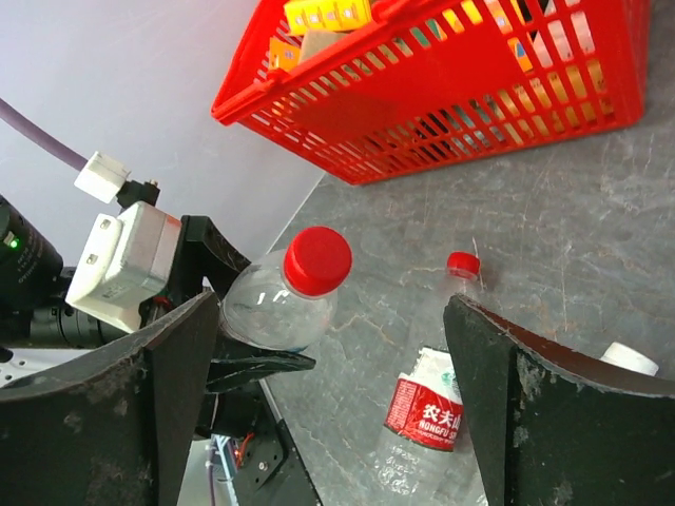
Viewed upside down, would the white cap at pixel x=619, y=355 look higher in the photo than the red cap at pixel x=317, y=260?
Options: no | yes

yes

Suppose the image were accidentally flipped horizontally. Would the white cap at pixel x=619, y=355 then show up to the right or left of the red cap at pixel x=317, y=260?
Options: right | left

left

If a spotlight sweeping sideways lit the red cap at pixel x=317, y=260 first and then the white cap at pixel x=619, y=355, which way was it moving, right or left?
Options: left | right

right

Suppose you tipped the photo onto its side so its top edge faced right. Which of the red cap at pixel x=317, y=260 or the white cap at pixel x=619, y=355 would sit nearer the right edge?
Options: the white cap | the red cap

the red cap

